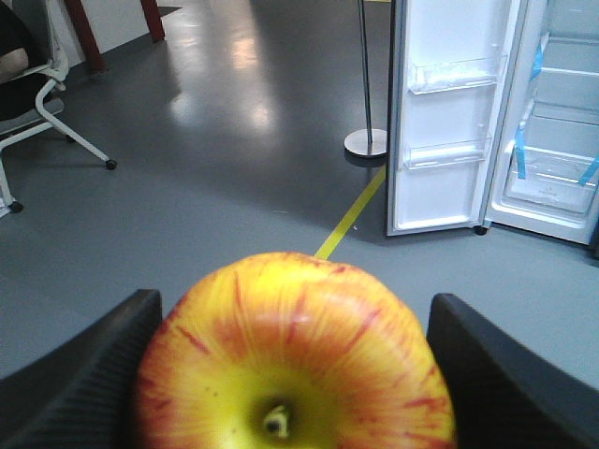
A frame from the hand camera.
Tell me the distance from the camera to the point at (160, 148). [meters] 2.66m
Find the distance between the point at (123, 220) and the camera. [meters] 2.15m
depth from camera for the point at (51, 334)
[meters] 1.65m
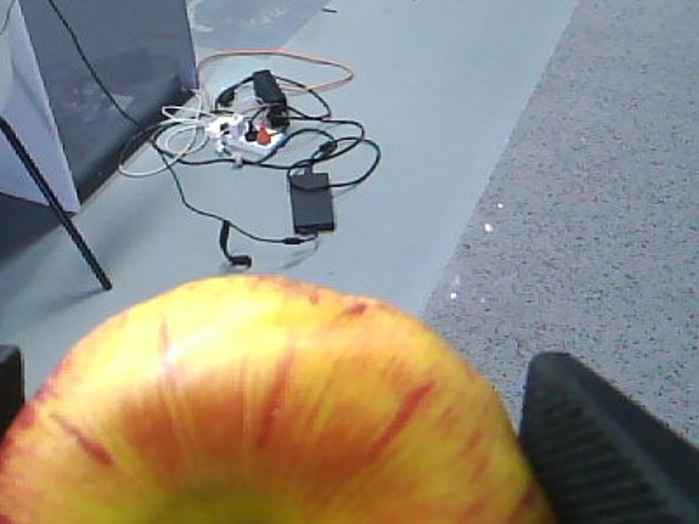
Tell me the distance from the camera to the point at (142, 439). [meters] 0.09m
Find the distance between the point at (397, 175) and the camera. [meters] 2.18m
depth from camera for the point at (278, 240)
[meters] 2.01m
